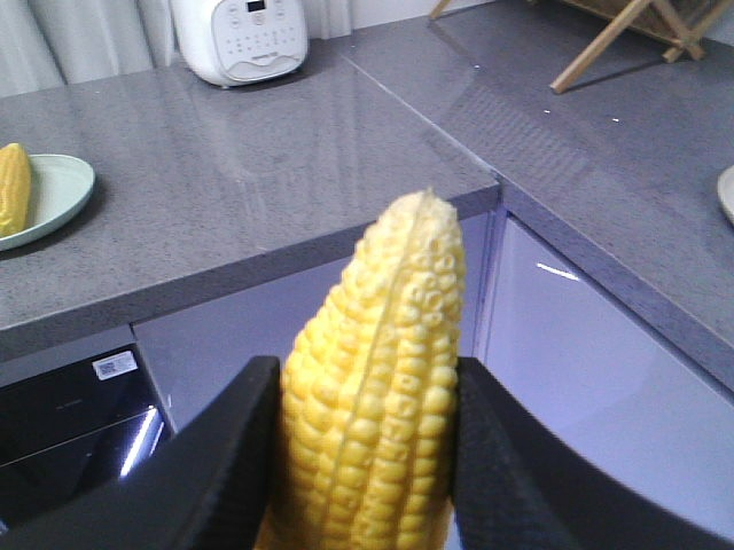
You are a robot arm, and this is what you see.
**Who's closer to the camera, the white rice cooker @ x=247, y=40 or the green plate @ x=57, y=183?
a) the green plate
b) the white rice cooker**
a)

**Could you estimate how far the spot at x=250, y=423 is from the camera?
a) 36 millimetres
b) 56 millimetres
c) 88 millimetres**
c)

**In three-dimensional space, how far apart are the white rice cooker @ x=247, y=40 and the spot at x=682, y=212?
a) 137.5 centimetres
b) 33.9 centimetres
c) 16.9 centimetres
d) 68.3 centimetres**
d)

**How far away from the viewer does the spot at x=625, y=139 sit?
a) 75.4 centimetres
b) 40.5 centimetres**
a)

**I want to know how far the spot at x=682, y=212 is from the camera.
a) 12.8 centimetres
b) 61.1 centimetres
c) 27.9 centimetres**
b)

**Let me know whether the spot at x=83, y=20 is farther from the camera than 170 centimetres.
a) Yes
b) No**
b)

